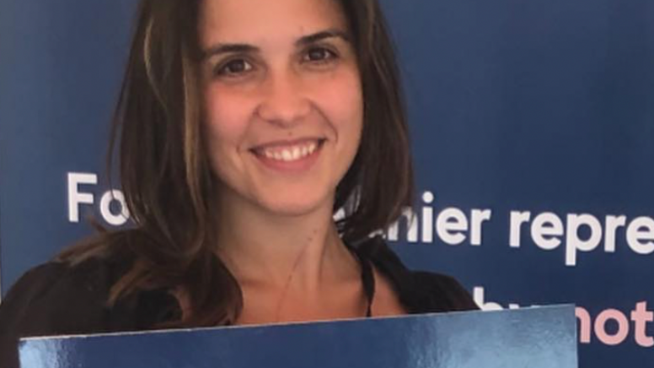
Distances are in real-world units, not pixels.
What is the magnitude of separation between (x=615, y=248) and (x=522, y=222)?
0.45 ft

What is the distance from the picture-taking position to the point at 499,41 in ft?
4.41

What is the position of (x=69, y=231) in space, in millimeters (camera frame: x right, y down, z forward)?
(-380, 71, 1461)

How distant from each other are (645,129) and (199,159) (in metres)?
0.64

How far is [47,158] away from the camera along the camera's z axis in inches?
56.9

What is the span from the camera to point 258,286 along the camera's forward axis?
3.81 ft

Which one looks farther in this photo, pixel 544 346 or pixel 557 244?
pixel 557 244

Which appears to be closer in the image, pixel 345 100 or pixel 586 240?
pixel 345 100

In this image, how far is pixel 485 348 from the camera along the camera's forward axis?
3.20ft

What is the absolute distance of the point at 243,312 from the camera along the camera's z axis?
1.15 m

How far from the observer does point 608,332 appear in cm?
137

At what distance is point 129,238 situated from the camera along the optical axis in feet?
3.74

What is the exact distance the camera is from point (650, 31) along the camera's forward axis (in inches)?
51.6

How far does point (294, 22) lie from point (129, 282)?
341mm

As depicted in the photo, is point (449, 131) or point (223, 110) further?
point (449, 131)

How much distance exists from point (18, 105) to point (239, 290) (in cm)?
52

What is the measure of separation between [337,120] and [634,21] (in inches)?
19.6

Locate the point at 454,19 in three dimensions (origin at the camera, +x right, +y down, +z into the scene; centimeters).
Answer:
(18, -23, 135)

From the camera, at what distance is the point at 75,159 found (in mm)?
1442

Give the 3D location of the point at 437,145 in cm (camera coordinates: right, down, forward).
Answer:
(16, -5, 138)

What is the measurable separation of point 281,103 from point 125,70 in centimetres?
29
